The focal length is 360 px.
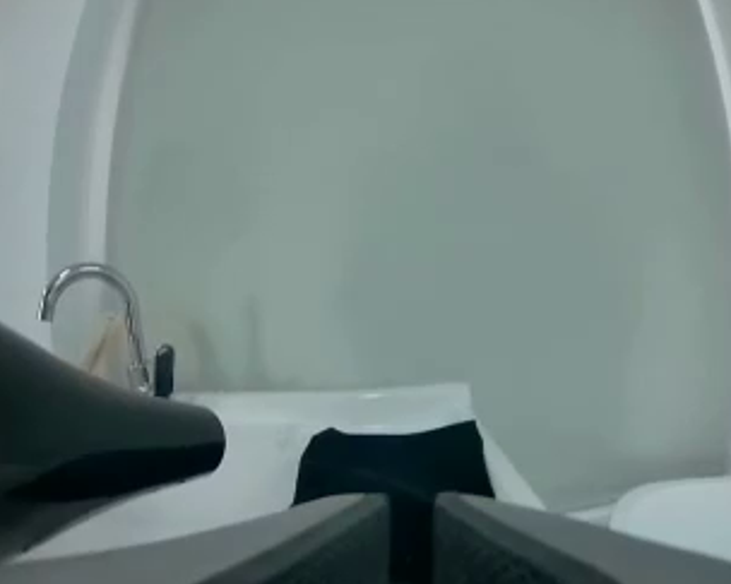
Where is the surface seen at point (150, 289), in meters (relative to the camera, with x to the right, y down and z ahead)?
(-0.465, -0.009, 0.735)

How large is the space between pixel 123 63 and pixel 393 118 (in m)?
0.683

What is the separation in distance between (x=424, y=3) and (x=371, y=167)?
16.32 inches

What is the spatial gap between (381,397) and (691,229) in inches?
31.19

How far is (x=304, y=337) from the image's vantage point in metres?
0.708

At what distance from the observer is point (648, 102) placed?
25.55 inches

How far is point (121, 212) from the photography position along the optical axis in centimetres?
74.6

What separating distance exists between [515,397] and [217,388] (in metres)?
0.615

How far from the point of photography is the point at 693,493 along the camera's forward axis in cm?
49.3

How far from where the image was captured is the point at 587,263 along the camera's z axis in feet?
2.181

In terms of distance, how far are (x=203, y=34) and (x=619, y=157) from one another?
982 mm

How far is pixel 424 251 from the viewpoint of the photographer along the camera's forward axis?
2.265ft

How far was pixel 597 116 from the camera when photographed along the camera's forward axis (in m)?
0.661

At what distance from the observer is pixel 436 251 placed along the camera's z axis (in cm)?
68.9

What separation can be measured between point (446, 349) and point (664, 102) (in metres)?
0.792

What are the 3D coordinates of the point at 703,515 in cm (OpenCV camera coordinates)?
(67.0, 44.5, 46.8)

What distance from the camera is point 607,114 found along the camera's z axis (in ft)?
2.161

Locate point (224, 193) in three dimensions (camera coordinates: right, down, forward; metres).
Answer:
(-0.291, -0.204, 0.725)
